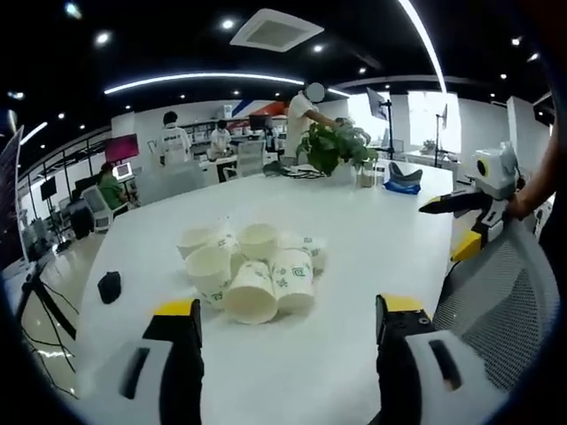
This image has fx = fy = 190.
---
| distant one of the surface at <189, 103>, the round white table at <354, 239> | surface at <189, 103> |
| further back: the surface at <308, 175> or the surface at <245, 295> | surface at <308, 175> |
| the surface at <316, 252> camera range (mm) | 306 |
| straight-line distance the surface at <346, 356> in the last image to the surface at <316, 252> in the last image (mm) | 175 |
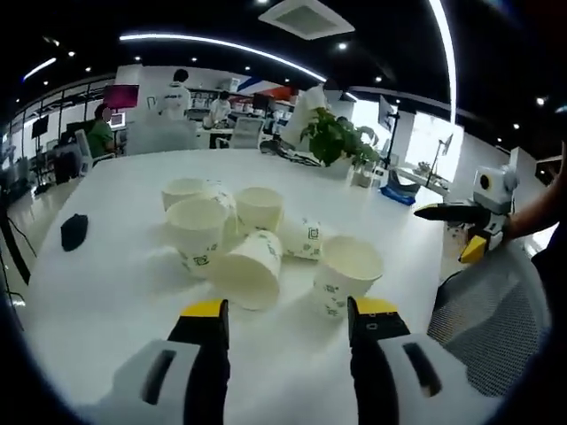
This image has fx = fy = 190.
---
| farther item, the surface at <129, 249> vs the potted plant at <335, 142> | potted plant at <335, 142> |
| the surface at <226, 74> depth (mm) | 4079 |
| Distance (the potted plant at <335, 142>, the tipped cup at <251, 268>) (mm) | 715 |
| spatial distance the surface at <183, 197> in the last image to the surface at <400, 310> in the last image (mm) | 350 |
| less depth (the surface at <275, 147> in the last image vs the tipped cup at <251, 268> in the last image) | tipped cup at <251, 268> in the last image |
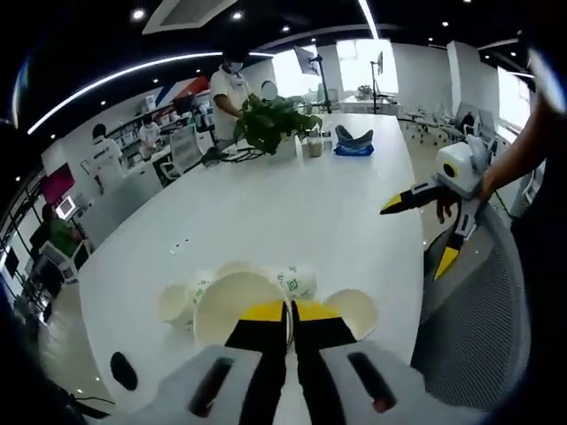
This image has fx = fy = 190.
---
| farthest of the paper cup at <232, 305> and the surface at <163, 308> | surface at <163, 308> |
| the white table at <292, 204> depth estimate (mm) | 552 |
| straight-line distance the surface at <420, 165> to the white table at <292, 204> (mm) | 2586 |
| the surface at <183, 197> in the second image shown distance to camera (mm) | 231 |
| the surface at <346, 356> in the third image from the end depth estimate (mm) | 172 |
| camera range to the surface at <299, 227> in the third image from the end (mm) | 506 |
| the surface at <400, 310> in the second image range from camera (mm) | 210 |
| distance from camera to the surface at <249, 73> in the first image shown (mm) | 3258 |
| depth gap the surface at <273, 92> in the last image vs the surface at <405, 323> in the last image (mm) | 1899 |
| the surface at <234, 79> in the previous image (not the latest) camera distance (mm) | 4163 |
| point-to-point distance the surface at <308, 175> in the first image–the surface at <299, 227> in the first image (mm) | 670 |
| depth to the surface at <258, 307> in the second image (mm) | 193 |
